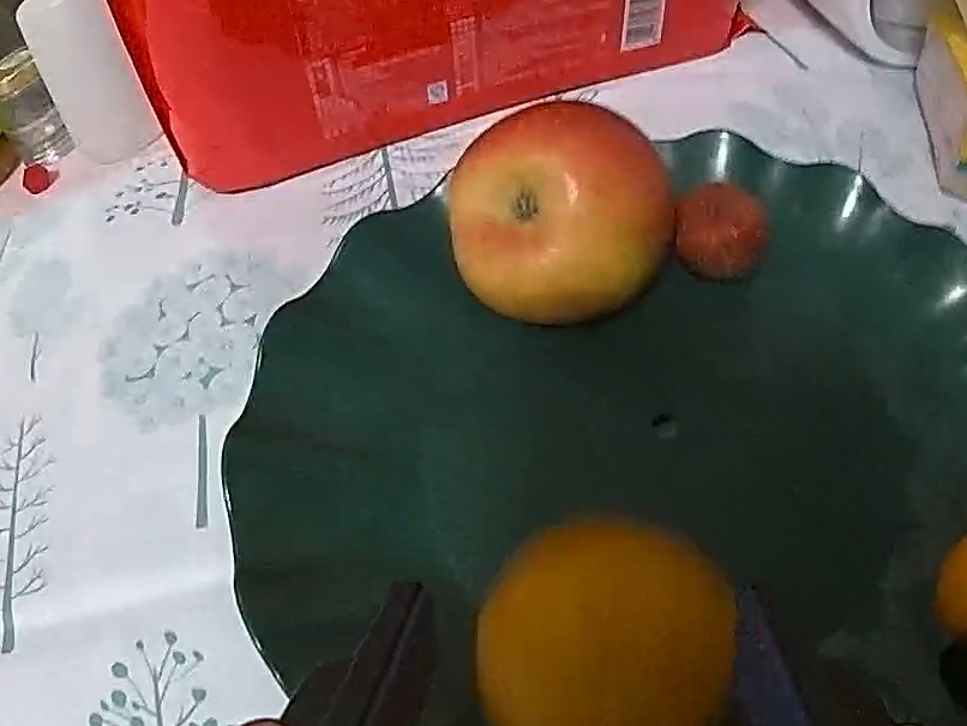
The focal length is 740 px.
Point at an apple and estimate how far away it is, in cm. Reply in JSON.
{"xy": [557, 199], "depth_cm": 19.7}
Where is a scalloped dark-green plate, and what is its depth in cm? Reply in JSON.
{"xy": [823, 417], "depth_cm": 21.3}
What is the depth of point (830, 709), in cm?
8.4
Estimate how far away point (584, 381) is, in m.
0.221
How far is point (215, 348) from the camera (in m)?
0.244
